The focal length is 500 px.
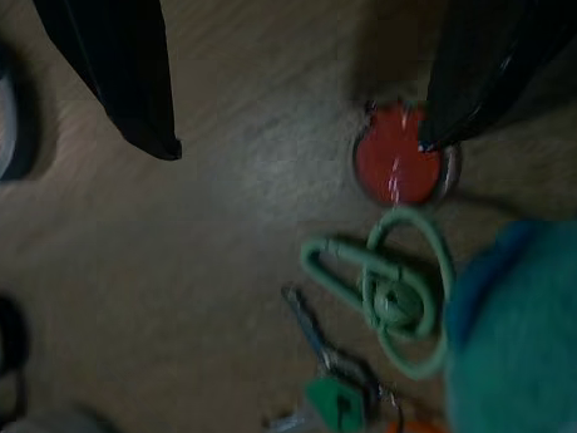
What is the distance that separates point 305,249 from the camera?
161 millimetres

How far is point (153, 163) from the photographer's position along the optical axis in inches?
7.32

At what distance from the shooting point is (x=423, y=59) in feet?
0.427

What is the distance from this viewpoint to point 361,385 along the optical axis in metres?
0.159

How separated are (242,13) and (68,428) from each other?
0.200m

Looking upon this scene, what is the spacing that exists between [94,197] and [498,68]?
0.172 metres

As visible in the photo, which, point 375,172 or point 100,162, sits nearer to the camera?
point 375,172

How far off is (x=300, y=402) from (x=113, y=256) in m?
0.097

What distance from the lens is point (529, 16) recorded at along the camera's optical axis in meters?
0.069

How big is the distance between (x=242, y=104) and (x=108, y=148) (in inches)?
2.65

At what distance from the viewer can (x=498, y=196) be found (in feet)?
0.421

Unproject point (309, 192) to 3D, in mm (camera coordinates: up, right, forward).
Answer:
(7, 6, 155)

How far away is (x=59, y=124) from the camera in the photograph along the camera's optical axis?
0.208 metres

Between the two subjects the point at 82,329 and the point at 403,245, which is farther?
the point at 82,329

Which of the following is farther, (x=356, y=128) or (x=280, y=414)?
(x=280, y=414)

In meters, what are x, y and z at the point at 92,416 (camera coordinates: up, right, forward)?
(-0.097, -0.096, 0.243)

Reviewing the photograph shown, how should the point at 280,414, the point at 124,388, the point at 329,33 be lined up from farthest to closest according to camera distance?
the point at 124,388, the point at 280,414, the point at 329,33

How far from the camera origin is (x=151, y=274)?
0.200m

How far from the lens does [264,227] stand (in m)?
0.167

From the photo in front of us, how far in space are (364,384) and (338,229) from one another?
0.049 m

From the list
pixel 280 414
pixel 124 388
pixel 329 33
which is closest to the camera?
pixel 329 33

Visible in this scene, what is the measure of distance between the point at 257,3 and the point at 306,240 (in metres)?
0.073

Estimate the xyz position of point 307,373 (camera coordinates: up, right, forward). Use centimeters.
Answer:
(-5.2, 0.6, 17.1)
